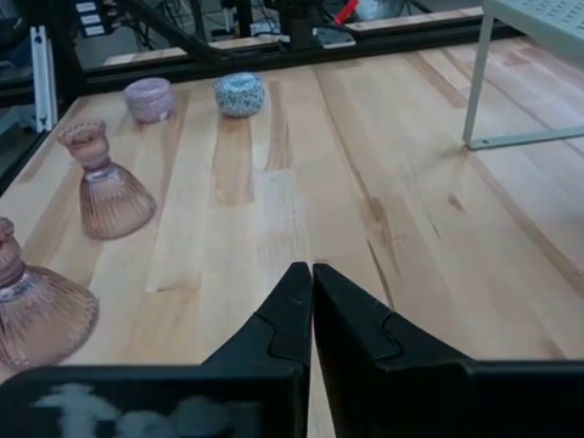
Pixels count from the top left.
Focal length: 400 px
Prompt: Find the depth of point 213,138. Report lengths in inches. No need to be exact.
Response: I'd say 18 inches.

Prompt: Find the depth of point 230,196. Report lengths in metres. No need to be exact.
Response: I'd say 0.38 metres.

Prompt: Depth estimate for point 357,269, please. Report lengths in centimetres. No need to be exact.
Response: Roughly 29 centimetres from the viewpoint.

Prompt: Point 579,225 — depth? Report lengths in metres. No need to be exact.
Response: About 0.31 metres.

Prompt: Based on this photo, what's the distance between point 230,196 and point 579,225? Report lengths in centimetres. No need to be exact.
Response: Estimated: 29 centimetres.

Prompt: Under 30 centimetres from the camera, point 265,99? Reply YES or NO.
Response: NO

